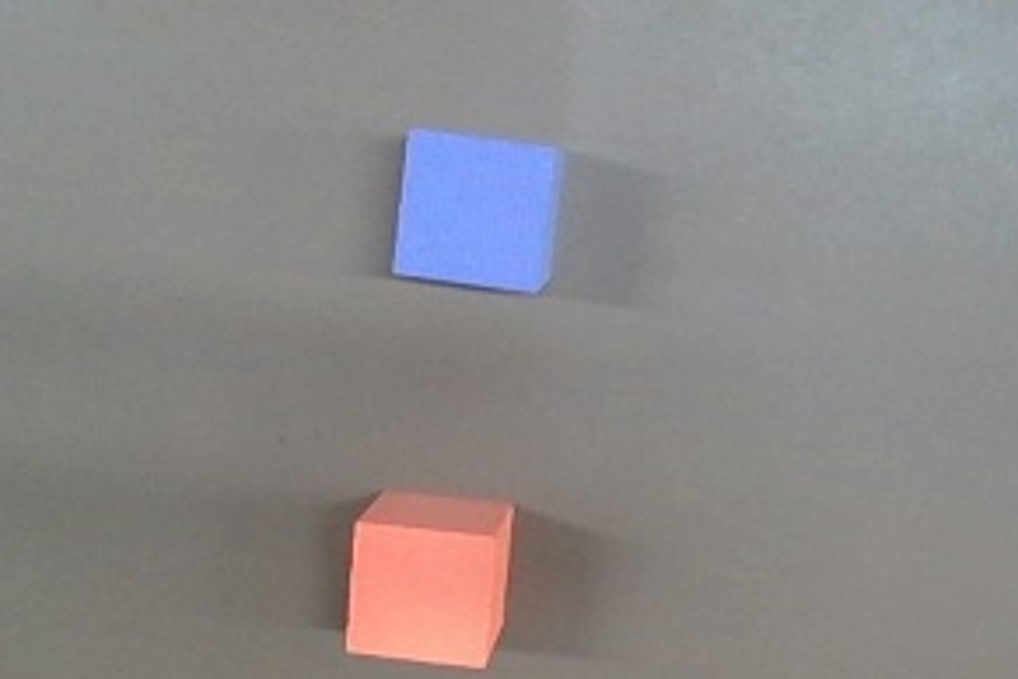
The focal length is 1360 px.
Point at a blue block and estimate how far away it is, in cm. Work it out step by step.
Location: (477, 225)
Edges: (403, 202), (556, 221)
Size in the image = √((556 − 403)² + (221 − 202)²) = 154 px
Physical size ≈ 6.3 cm
Depth = focal length × physical size ÷ size in the image = 1360 × 6.3 ÷ 154 = 55.6 cm
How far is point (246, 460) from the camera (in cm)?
64.3
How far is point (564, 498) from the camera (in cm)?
64.1
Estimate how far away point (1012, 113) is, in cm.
59.9
